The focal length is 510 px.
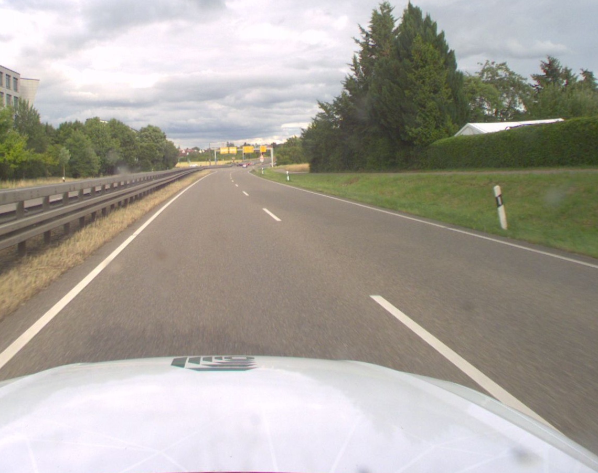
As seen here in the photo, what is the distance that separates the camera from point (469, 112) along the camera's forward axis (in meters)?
39.4

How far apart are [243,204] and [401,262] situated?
465 inches

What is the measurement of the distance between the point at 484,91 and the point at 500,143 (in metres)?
13.9

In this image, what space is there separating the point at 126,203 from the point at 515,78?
38.7 m

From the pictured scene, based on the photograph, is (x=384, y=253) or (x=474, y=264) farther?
(x=384, y=253)

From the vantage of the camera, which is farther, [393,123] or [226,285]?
[393,123]

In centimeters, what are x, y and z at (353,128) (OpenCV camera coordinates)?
(527, -1095, 5296)

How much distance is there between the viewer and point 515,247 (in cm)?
977

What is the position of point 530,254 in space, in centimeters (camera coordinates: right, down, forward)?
(358, 21, 910)

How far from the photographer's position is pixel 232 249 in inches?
366

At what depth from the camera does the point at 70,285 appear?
6316mm

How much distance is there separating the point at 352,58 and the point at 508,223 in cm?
4061

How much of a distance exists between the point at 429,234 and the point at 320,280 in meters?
5.03

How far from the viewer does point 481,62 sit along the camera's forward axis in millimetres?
45954

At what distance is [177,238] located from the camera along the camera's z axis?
10490 millimetres

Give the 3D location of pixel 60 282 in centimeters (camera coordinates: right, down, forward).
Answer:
(-317, 62, 642)

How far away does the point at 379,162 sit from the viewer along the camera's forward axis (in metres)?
46.1

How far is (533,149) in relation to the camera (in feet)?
89.0

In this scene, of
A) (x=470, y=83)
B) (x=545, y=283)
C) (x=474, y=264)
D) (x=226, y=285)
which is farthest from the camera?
(x=470, y=83)

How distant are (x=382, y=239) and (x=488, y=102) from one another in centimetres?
3642

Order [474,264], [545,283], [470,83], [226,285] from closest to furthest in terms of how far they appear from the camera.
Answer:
[226,285] → [545,283] → [474,264] → [470,83]

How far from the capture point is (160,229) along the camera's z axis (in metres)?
12.0
